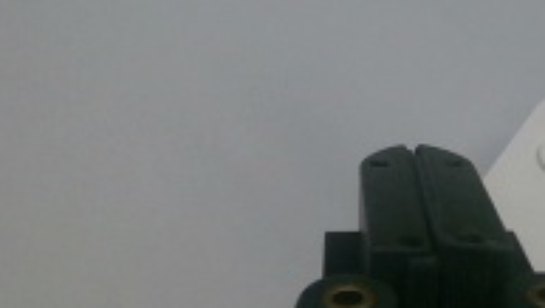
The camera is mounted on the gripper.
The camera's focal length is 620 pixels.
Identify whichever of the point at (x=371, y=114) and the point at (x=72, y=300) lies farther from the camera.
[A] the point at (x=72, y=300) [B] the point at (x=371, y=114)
B
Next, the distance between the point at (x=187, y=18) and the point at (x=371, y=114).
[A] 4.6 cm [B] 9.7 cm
B
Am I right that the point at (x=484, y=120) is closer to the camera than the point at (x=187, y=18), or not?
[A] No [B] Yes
B
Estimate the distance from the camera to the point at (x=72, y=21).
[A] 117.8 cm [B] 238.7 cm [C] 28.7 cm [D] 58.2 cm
C
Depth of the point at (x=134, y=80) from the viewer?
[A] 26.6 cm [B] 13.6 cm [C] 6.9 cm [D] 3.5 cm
A
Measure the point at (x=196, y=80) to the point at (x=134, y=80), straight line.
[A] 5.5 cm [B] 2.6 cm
B
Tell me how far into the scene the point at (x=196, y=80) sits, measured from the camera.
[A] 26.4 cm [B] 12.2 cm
A
